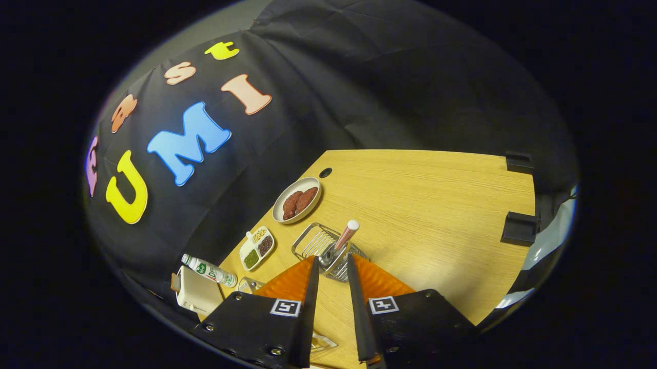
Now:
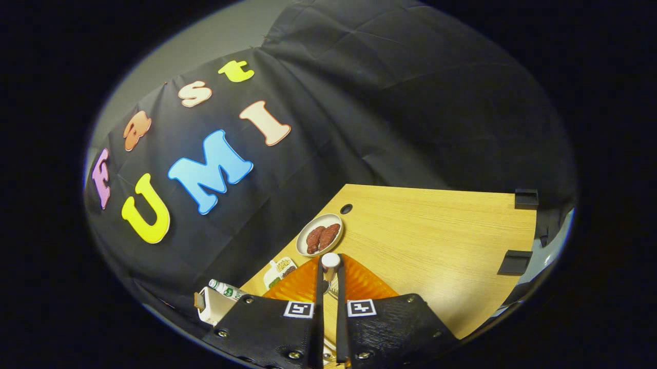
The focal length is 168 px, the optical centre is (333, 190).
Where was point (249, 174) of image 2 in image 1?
[227, 142]
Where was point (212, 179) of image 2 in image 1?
[190, 149]
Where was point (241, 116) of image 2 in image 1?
[222, 88]
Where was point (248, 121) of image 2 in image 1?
[229, 93]
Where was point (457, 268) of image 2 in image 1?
[451, 228]
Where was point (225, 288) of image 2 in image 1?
[197, 264]
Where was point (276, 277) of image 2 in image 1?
[251, 249]
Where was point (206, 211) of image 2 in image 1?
[182, 182]
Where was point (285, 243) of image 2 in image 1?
[262, 213]
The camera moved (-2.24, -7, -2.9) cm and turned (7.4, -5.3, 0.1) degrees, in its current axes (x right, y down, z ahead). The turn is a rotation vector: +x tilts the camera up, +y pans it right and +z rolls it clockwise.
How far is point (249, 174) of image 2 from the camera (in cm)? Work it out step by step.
Match in image 1: (227, 142)
Lens distortion: too large to triangulate
Depth by eye ~ 70.0 cm
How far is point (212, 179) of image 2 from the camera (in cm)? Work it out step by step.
Match in image 1: (190, 149)
Lens distortion: too large to triangulate
Depth by eye ~ 59.8 cm
